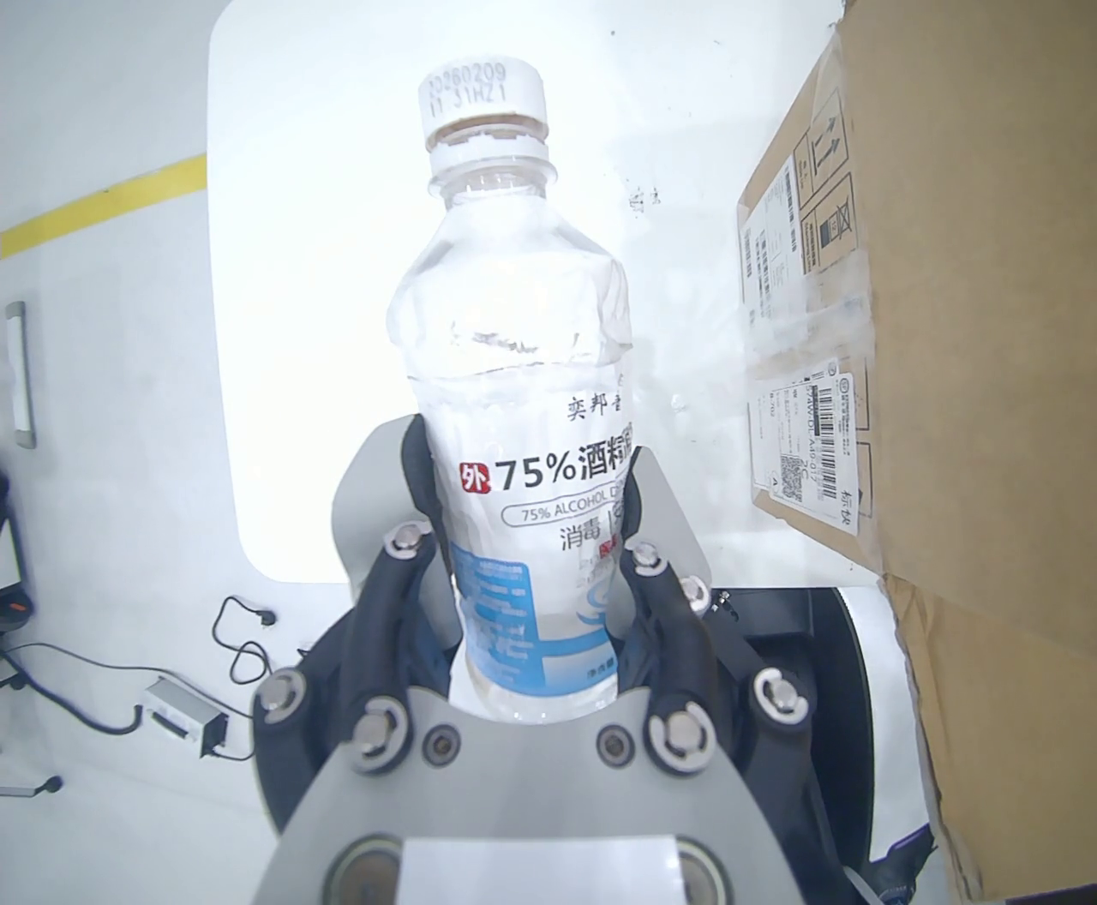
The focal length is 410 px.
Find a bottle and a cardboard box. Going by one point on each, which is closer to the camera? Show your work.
Bottle: pixel (508, 321), depth: about 8.8 cm
Cardboard box: pixel (920, 287), depth: about 12.7 cm
Compare the depths: 8.8 < 12.7
Closer: bottle
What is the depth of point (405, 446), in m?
0.105
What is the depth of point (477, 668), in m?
0.133
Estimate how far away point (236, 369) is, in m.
0.391
